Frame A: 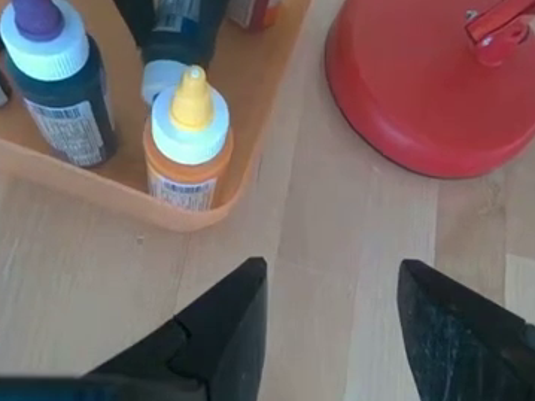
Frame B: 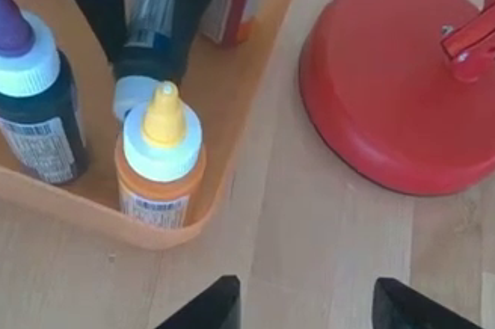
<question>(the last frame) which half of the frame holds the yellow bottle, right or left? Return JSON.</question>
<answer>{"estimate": "left"}</answer>
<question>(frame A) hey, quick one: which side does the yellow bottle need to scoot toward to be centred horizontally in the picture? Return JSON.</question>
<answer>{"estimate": "right"}</answer>
